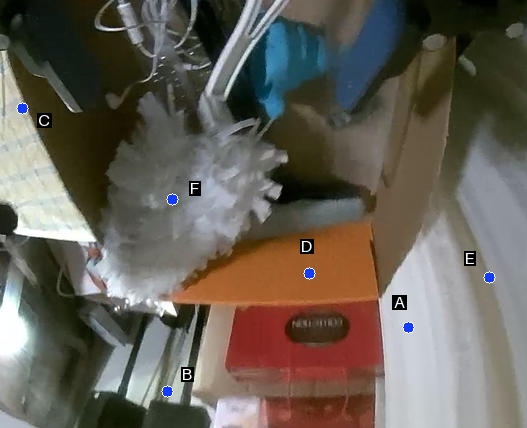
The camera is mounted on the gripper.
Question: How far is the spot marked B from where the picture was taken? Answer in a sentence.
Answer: The camera is separated from the spot marked B by 93.6 cm.

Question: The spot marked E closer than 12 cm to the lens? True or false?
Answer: False.

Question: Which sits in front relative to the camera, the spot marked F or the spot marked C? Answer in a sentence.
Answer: Looking at the spot marked F and the spot marked C, what sits nearer the lens is the spot marked F.

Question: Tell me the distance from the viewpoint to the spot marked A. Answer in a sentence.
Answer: Seen from the camera, the spot marked A lies at a depth of 36.5 cm.

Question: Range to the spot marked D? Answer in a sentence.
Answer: The distance between the lens and the spot marked D is 29.7 cm.

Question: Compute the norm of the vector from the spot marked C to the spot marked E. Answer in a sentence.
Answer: The spot marked C and the spot marked E sit about 48.3 cm from each other.

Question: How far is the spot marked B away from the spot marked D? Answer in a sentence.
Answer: The spot marked B and the spot marked D are 90.9 cm apart.

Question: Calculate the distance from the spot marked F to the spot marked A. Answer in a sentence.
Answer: Measured point to point, the spot marked F and the spot marked A are 33.4 cm apart.

